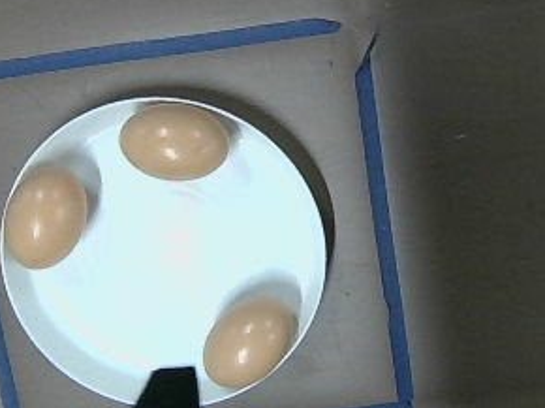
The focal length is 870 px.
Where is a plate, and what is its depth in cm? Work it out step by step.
Position in the image: (156, 266)
Opposite edges: (0, 250), (327, 250)
Apparent size = 327 − 0 = 327 px
Actual size ≈ 18.2 cm
Depth = focal length × actual size / apparent size = 870 × 18.2 / 327 = 48.4 cm
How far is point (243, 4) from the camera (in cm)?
48.4
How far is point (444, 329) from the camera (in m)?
0.517
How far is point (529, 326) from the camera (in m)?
0.517
